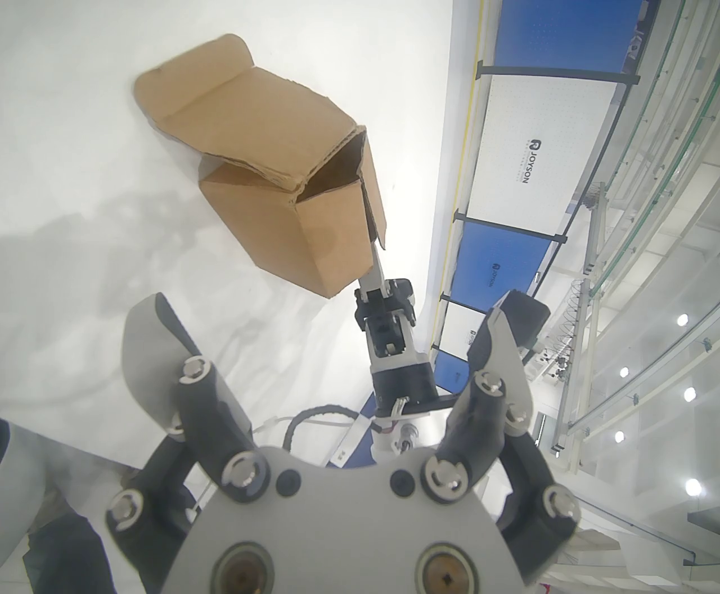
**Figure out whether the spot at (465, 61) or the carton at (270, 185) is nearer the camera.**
The carton at (270, 185).

